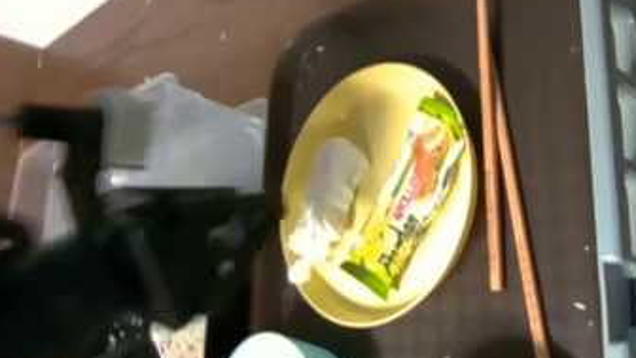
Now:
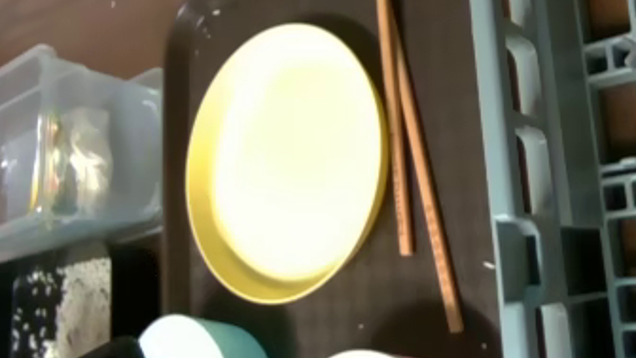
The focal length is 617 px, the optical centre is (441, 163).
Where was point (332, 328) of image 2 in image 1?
[417, 357]
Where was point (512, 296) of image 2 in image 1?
[615, 337]
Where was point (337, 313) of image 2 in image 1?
[424, 342]
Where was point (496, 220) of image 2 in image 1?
[603, 261]
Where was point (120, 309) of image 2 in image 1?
[213, 324]
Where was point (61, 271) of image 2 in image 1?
hidden
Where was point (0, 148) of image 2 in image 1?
hidden
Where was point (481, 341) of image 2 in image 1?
out of view
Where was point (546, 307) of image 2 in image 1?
out of view
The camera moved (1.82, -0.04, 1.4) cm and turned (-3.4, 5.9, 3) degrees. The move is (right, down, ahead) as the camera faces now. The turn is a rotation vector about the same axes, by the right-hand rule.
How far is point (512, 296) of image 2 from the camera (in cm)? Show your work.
Match in image 1: (615, 337)
Lens distortion: small
Without the rotation = (615, 337) rotated by (3.4, -5.9, -3) degrees = (554, 287)
Disparity in x = 554 - 512 = 42 px
Pixels from centre = 554 - 441 = 113 px
Depth = (focal length * move right - pixels from centre * move ahead) / disparity = (617 * 1.82 - 113 * 1.4) / 42 = (1122.94 - 158.2) / 42 = 964.74 / 42 = 23.0 cm
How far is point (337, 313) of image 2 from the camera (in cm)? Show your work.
Match in image 1: (424, 342)
Lens distortion: small
Without the rotation = (424, 342) rotated by (3.4, -5.9, -3) degrees = (369, 306)
Disparity in x = 369 - 337 = 32 px
Pixels from centre = 369 - 441 = -72 px
Depth = (focal length * move right - pixels from centre * move ahead) / disparity = (617 * 1.82 - (-72) * 1.4) / 32 = (1122.94 - (-100.8)) / 32 = 1223.74 / 32 = 38.2 cm
